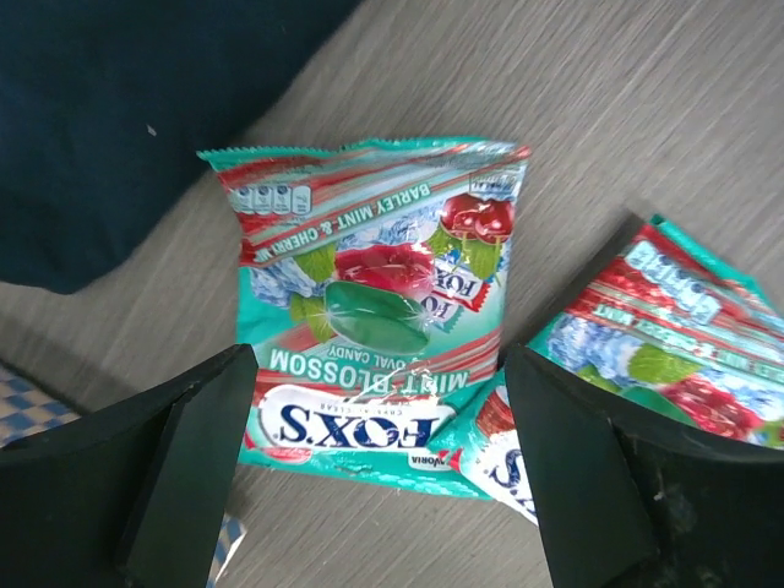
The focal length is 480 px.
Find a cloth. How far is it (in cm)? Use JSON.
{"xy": [123, 110], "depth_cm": 20.0}
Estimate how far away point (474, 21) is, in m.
0.203
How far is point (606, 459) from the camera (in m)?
0.083
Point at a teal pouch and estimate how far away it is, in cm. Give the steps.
Pixel: (368, 355)
Endpoints: (338, 476), (364, 142)
Size in the image = sqrt((364 - 338)^2 + (476 - 142)^2) = 335 px
Real size ≈ 16.1 cm
Distance from the camera = focal length * real size / size in the image = 480 * 16.1 / 335 = 23.1 cm
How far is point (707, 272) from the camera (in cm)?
19.6
